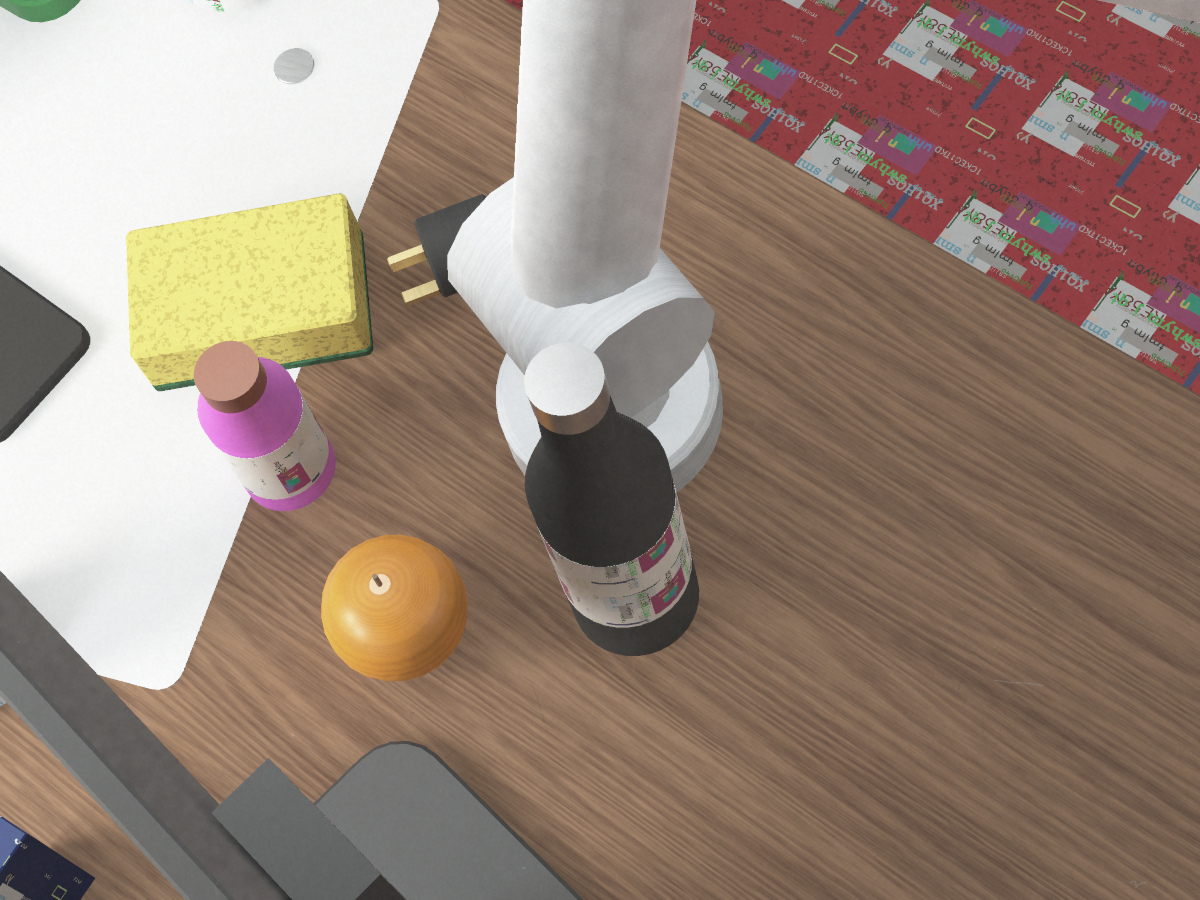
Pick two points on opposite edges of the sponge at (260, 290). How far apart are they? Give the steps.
Physical span ~ 11.8 cm
Endpoints: (129, 313), (366, 272)
Apparent span = sqrt((366 - 129)**2 + (313 - 272)**2) = 241 px
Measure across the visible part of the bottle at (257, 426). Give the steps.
Physical span ~ 4.6 cm
Endpoints: (218, 451), (303, 398)
Apparent span = sqrt((303 - 218)**2 + (451 - 398)**2) = 100 px
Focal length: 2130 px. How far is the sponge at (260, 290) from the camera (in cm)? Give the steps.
Depth = focal length * physical span / apparent span = 2130 * 11.8 / 241 = 104.3 cm
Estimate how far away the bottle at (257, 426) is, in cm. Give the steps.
Depth = focal length * physical span / apparent span = 2130 * 4.6 / 100 = 98.0 cm
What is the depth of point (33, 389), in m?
1.073
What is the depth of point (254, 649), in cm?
100.9
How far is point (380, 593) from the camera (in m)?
0.945
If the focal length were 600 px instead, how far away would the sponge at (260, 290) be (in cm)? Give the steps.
Depth = focal length * physical span / apparent span = 600 * 11.8 / 241 = 29.4 cm
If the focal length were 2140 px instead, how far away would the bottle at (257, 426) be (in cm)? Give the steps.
Depth = focal length * physical span / apparent span = 2140 * 4.6 / 100 = 98.4 cm
